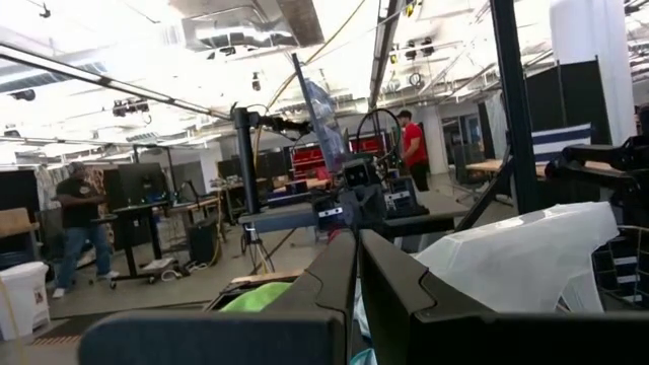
Which sits closer to the camera, the surface at x=145, y=218 or the surface at x=559, y=259, in this frame?

surface at x=559, y=259

Which sits closer to the camera, the surface at x=102, y=48 or the surface at x=134, y=200, in this frame?

surface at x=102, y=48

Which sits closer to the camera, the surface at x=414, y=95 or the surface at x=559, y=119, in this frame?

surface at x=559, y=119

